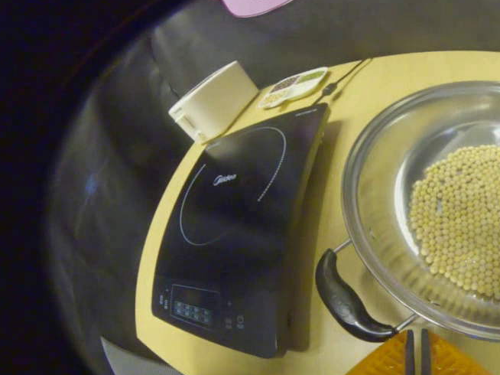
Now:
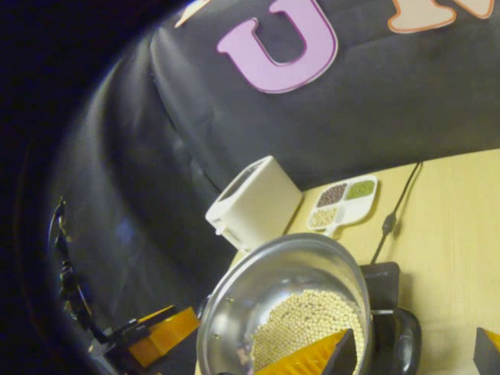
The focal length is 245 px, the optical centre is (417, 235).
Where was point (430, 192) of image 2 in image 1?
[373, 73]
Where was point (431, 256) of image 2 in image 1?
[362, 114]
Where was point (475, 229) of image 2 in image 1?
[406, 96]
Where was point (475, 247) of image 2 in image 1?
hidden
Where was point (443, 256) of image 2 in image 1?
[373, 113]
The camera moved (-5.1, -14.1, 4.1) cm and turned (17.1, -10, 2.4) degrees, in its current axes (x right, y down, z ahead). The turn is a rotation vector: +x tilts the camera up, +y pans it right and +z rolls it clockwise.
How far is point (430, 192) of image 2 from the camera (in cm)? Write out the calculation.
In image 1: (373, 73)
Lens distortion: too large to triangulate
Depth by eye ~ 46.7 cm
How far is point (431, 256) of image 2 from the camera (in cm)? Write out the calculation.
In image 1: (362, 114)
Lens distortion: too large to triangulate
Depth by eye ~ 36.3 cm
